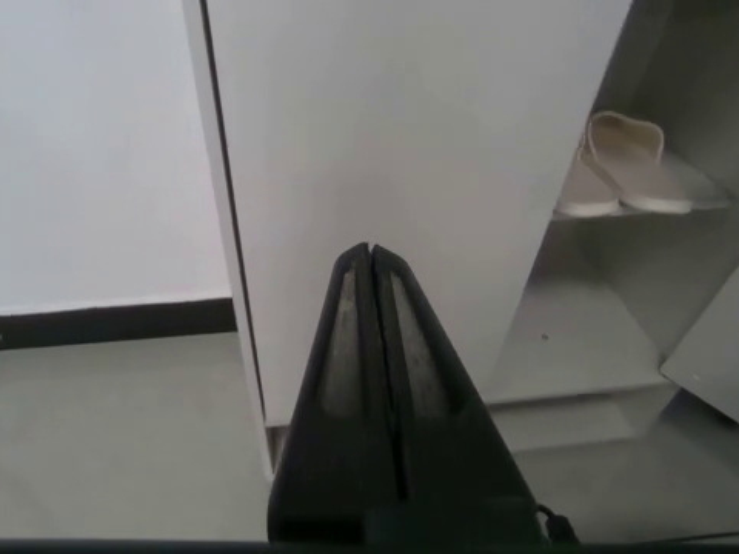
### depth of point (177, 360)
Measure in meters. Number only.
0.803

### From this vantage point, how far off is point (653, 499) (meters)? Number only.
0.724

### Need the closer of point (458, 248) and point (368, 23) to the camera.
point (368, 23)

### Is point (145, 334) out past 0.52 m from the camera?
yes

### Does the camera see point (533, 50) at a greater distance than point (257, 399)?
no

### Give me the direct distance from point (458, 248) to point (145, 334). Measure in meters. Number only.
0.607

